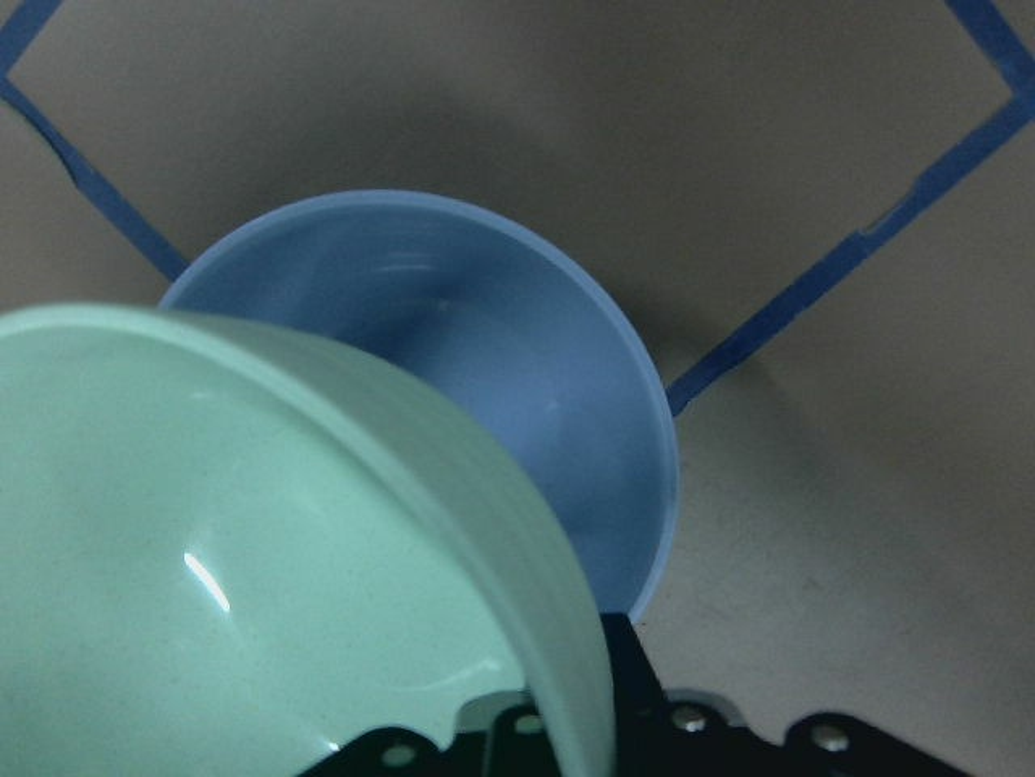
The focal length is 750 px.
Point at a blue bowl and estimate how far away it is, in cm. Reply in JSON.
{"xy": [426, 282], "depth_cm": 23.4}
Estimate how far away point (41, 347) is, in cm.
14.6
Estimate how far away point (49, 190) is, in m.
0.254
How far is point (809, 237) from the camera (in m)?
0.240
